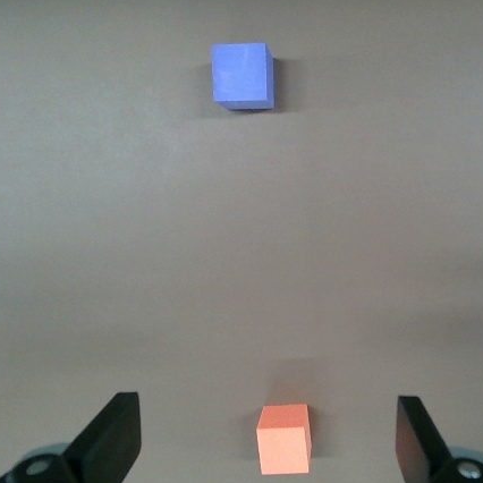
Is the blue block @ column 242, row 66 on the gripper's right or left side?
left
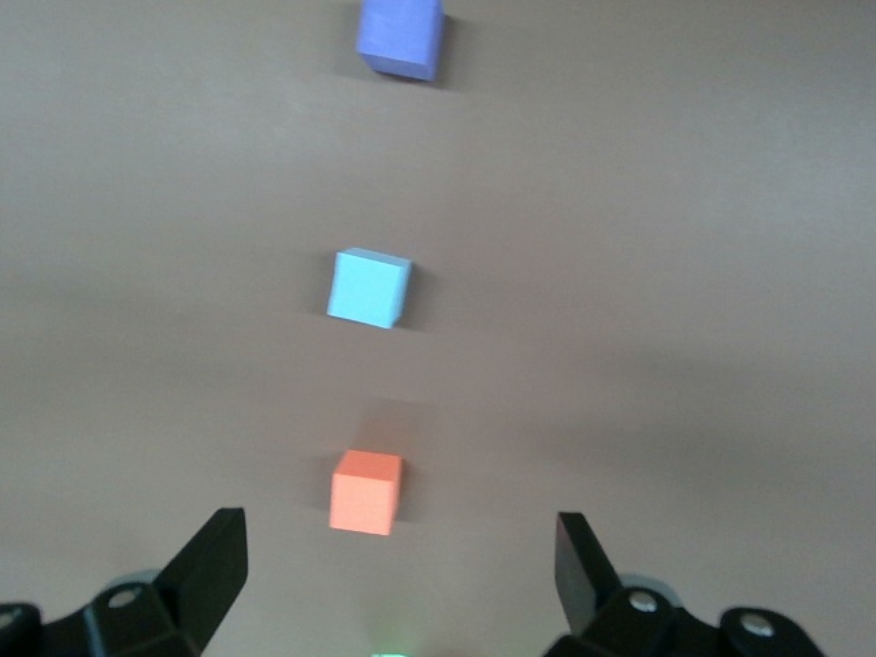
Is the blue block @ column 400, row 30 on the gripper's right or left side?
left
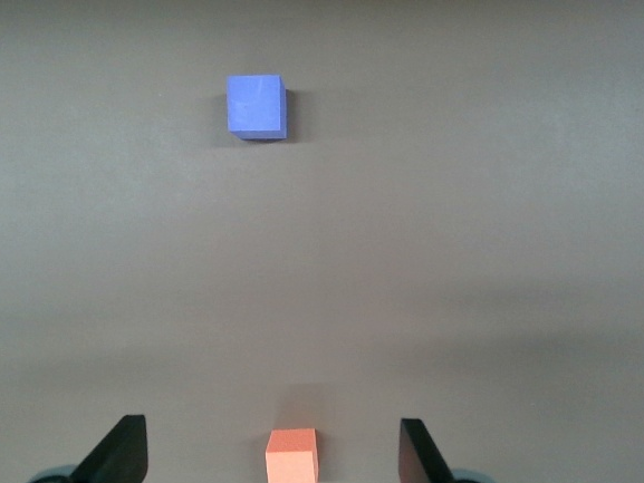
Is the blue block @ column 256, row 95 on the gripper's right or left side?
left
